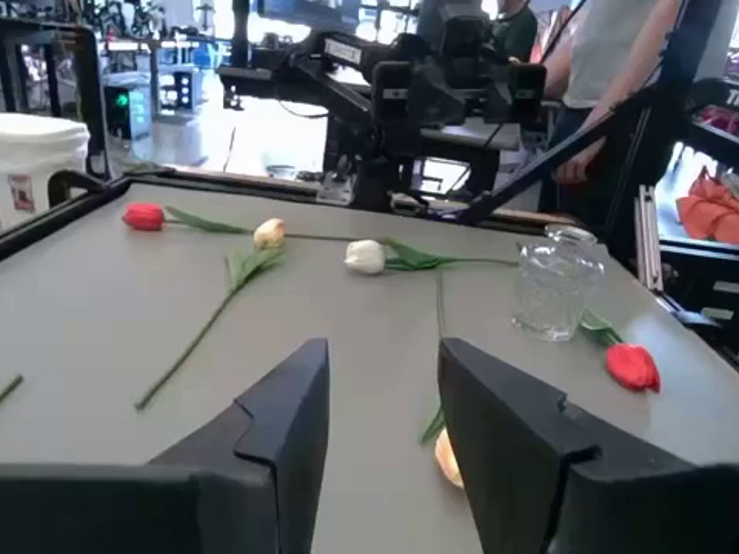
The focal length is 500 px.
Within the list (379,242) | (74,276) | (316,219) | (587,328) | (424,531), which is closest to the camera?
(424,531)

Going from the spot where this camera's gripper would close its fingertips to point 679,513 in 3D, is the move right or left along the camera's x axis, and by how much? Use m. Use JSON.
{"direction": "right", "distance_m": 0.023}

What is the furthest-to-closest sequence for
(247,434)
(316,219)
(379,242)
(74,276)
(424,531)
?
(316,219)
(379,242)
(74,276)
(424,531)
(247,434)

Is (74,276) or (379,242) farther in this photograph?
(379,242)

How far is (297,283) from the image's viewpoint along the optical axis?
0.509 m

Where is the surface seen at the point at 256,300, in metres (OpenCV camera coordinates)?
(-0.108, 0.023, 0.467)

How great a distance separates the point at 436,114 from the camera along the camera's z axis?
52.0 cm

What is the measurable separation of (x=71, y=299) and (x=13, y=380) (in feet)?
0.384

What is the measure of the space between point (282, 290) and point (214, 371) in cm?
14.6

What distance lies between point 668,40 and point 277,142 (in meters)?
3.793

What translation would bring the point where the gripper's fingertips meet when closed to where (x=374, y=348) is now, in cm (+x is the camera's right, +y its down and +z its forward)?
(0.1, 4.0, 31.3)

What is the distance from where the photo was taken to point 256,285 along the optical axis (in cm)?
49.7

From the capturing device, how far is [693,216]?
2627 millimetres

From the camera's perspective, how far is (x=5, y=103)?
3542 mm

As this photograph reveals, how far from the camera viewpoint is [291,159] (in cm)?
404.2

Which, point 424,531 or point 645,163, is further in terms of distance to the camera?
point 645,163

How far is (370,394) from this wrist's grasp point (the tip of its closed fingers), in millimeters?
266

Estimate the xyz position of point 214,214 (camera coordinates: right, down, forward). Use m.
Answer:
(-0.205, -0.082, 0.647)

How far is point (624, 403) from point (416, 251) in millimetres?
271

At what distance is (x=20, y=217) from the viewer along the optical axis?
2.115 meters

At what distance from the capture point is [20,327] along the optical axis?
375 mm

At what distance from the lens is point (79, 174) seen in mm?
638

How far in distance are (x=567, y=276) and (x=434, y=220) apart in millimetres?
320

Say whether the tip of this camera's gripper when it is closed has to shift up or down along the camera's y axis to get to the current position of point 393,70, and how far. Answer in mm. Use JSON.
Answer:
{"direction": "up", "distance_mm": 238}

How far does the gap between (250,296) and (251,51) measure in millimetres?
1013

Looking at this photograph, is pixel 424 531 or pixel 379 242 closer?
pixel 424 531

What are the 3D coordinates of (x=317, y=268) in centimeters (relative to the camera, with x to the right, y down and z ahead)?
(-5.8, -0.9, 55.1)
